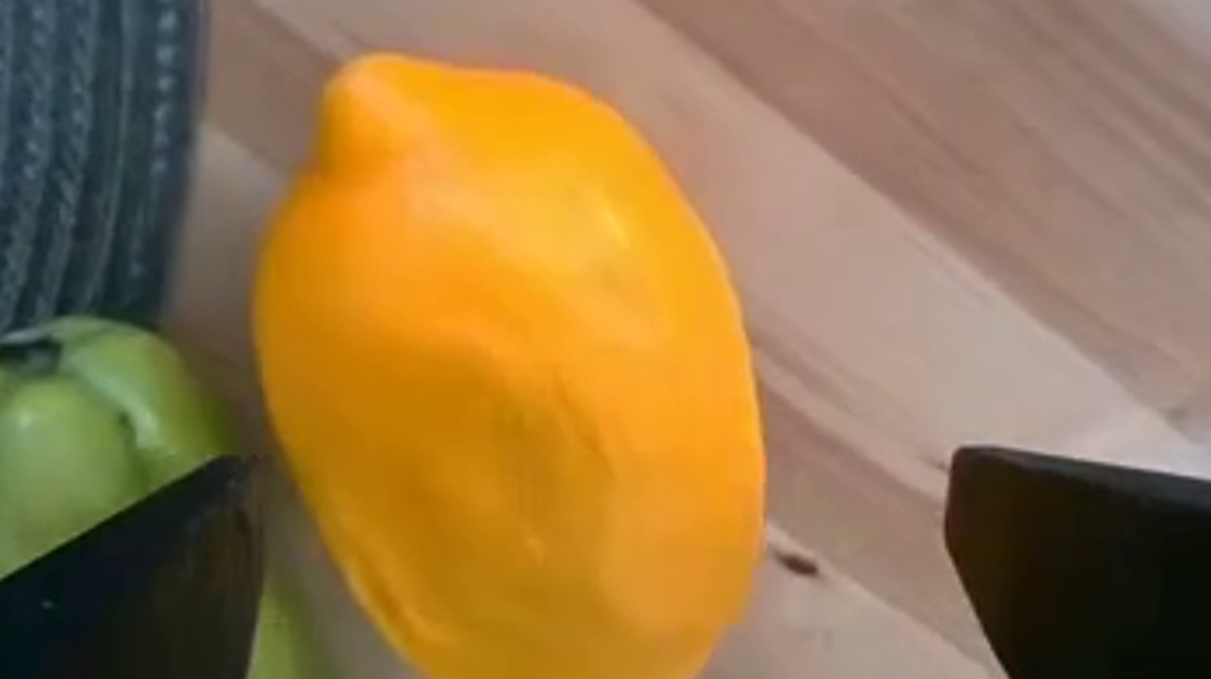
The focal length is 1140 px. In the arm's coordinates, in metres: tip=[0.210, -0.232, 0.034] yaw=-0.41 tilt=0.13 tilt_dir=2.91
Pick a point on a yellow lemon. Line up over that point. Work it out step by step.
Yellow lemon: at (505, 386)
Going straight down, the gripper lands at: (611, 487)
Offset right in the picture ≈ -0.011 m
Offset up in the picture ≈ 0.010 m
Picture right, in the arm's axes = (cos(yaw), sin(yaw)) = (cos(-0.41), sin(-0.41)) = (0.917, -0.399)
Picture up, in the arm's axes = (-sin(yaw), cos(yaw)) = (0.399, 0.917)
Move = offset right × picture right + offset up × picture up = -0.011 × (0.917, -0.399) + 0.010 × (0.399, 0.917) = (-0.006, 0.014) m
New position = tip + move = (0.210, -0.232) + (-0.006, 0.014) = (0.204, -0.218) m
Distance to move = √((-0.006)² + 0.014²) = 0.015 m
Lined up before moving (within 0.02 m)? 0.015 < 0.02, so yes
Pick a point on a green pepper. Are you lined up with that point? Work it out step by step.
Green pepper: at (15, 460)
Going straight down, the gripper lands at: (611, 487)
Offset right in the picture ≈ -0.059 m
Offset up in the picture ≈ 0.001 m
Picture right, in the arm's axes = (cos(yaw), sin(yaw)) = (cos(-0.41), sin(-0.41)) = (0.917, -0.399)
Picture up, in the arm's axes = (-sin(yaw), cos(yaw)) = (0.399, 0.917)
Move = offset right × picture right + offset up × picture up = -0.059 × (0.917, -0.399) + 0.001 × (0.399, 0.917) = (-0.054, 0.024) m
New position = tip + move = (0.210, -0.232) + (-0.054, 0.024) = (0.156, -0.208) m
Distance to move = √((-0.054)² + 0.024²) = 0.059 m
Lined up (within 0.02 m)? 0.059 ≥ 0.02, so no
